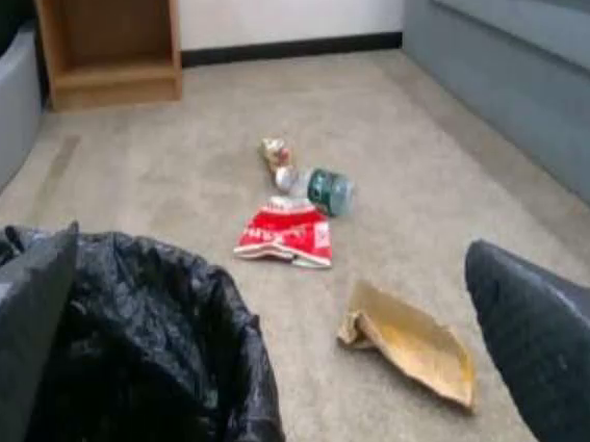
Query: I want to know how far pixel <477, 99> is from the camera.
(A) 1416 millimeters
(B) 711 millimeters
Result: (A)
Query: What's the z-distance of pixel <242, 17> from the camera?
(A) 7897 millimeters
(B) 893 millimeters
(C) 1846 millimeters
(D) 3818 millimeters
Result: (C)
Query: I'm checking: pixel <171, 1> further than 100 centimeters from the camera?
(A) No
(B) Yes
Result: (B)
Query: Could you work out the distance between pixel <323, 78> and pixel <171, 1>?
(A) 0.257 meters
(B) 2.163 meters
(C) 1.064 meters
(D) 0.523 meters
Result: (D)
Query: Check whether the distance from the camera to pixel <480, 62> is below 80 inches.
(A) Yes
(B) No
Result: (A)
